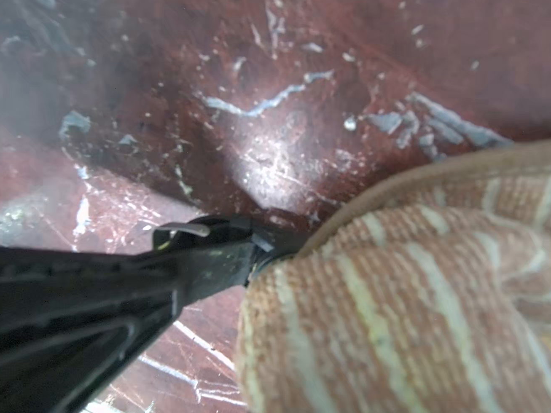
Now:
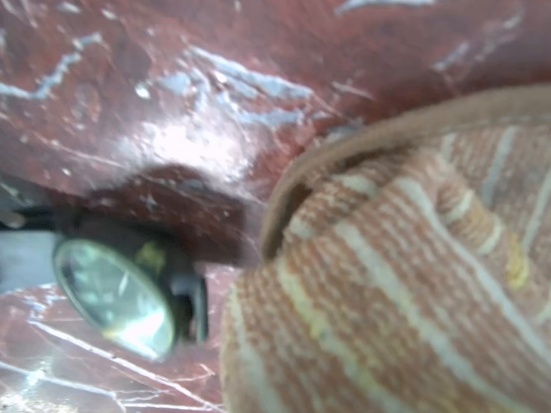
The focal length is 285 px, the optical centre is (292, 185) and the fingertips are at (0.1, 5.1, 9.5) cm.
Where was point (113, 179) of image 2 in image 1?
[287, 193]
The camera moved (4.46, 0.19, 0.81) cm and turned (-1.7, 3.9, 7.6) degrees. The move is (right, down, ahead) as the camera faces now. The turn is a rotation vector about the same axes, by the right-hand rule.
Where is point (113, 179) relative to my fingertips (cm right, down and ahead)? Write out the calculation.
Match in image 1: (287, 193)
Lens distortion: small
Without the rotation = (287, 193) rotated by (1.7, -3.9, -7.6) degrees = (268, 186)
Shift in x = 268 − 113 = 155 px
Pixels from centre = 268 − 292 = -24 px
Depth = (focal length × move right − pixels from centre × move ahead) / shift = (285 × 4.46 − (-24) × 0.81) / 155 = (1271.1 − (-19.44)) / 155 = 1290.54 / 155 = 8.3 cm
Right of the camera = (x − centre x) × depth / focal length = (113 − 292) × 8.3 / 285 = -5.2 cm
Down from the camera = (y − centre y) × depth / focal length = (179 − 185) × 8.3 / 285 = -0.2 cm
Offset = (right, down, depth) − fingertips = (-5.2, -0.2, 8.3) − (0.1, 5.1, 9.5) = (-5.3, -5.3, -1.2) cm
Is that point where the fingertips would close? no
